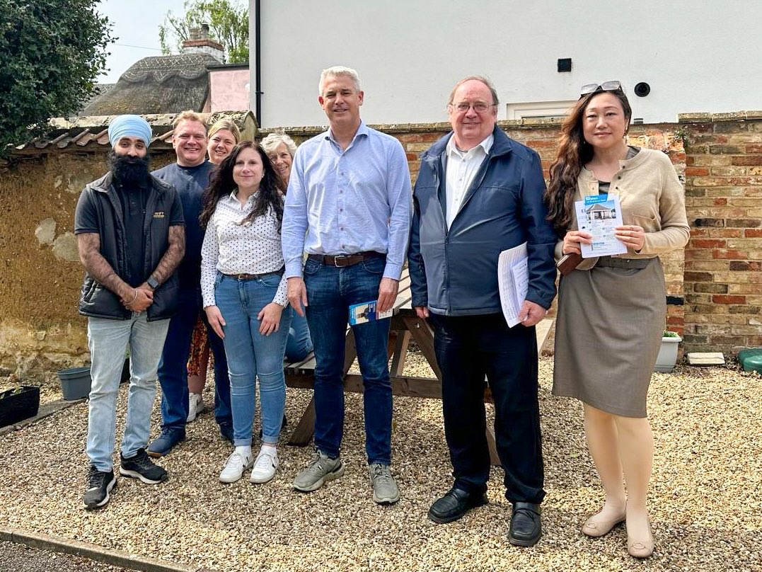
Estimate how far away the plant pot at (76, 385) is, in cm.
542.2
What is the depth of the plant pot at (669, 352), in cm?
560.2
